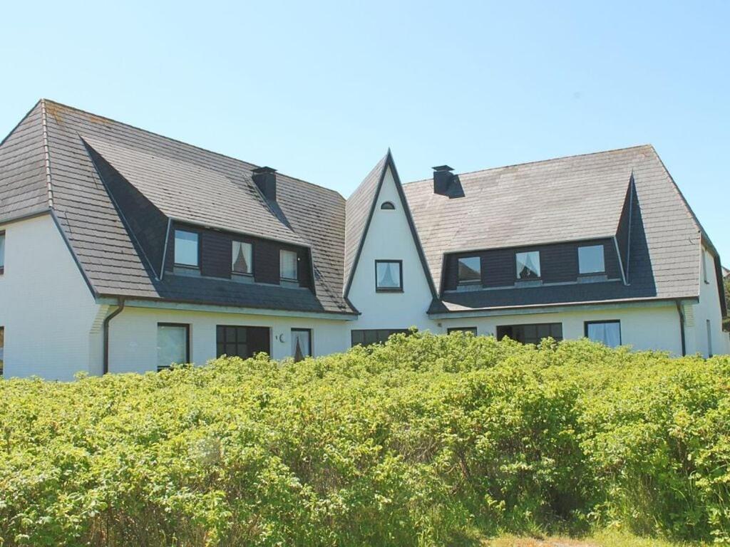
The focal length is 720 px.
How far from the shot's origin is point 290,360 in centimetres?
1274

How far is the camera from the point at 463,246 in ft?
87.3

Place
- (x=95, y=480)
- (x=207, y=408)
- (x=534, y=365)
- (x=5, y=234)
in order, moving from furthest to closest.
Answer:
(x=5, y=234) > (x=534, y=365) > (x=207, y=408) > (x=95, y=480)

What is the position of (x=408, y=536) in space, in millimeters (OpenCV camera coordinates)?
(405, 2473, 6730)

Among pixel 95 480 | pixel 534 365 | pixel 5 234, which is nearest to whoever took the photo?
pixel 95 480

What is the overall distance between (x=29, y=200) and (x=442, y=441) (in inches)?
581

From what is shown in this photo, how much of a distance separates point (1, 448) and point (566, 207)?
23141 mm

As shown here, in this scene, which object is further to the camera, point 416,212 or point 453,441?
point 416,212

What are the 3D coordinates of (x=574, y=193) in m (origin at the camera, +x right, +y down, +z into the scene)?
(7.90, -3.02, 26.97)

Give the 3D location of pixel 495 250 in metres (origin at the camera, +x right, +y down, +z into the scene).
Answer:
(4.73, -0.84, 26.05)

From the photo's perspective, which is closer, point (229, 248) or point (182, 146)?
point (229, 248)

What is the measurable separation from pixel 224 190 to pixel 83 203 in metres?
6.00

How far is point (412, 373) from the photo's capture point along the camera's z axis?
34.8 feet

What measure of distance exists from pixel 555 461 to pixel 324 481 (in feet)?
9.23

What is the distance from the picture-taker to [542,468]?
7766 mm

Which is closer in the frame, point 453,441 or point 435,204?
point 453,441

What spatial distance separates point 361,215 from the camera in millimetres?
27500

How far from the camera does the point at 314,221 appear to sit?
27438 mm

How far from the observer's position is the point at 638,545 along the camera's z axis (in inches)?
271

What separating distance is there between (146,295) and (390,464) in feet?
40.5

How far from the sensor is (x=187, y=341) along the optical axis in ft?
64.3

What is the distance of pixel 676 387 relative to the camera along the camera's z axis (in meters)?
7.42

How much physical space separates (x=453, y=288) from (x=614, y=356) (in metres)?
13.8
